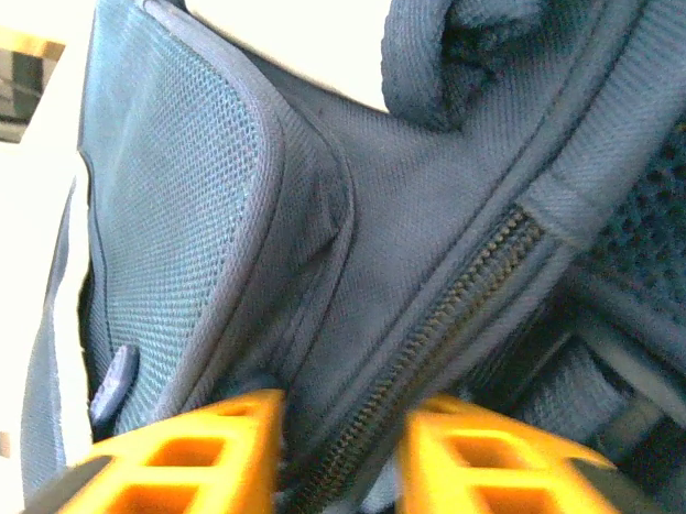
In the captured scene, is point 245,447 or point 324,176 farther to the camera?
point 324,176

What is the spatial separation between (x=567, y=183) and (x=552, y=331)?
0.122ft

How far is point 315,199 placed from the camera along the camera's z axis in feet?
0.30

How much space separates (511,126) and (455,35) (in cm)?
2.0

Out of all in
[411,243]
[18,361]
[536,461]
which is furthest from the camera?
[18,361]

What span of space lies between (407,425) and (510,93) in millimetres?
65

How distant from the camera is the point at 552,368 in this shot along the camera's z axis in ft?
0.31

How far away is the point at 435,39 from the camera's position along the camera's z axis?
3.05 inches

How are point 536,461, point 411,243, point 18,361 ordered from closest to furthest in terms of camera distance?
point 536,461 < point 411,243 < point 18,361

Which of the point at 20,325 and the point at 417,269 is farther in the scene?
the point at 20,325

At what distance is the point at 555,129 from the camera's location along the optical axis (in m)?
0.07

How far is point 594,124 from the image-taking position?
7.3cm

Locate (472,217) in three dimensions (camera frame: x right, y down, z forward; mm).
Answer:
(24, -7, 81)

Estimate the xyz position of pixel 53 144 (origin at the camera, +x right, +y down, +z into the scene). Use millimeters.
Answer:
(-349, -135, 511)

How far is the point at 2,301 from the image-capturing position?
643 millimetres

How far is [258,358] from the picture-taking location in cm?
9.7

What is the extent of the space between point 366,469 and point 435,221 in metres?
0.05

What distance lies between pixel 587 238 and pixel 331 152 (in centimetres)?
5.4

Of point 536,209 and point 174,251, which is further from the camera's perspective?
point 174,251

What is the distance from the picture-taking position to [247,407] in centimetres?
8.1

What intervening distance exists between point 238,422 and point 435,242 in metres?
0.05

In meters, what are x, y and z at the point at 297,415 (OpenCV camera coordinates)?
(-0.010, 0.033, 0.091)

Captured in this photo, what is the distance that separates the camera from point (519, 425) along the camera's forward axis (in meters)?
0.07
